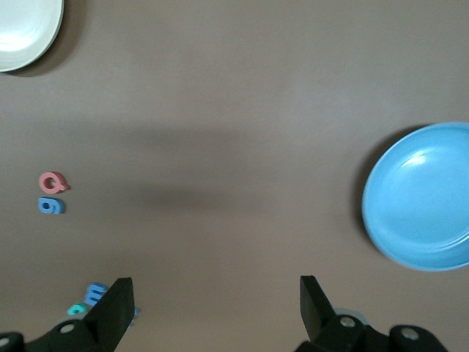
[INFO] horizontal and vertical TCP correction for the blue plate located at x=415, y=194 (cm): right 25.9, then up 1.0
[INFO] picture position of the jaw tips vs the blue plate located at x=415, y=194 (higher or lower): lower
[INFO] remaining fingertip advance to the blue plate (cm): 22.0
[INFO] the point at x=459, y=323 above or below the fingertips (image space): below
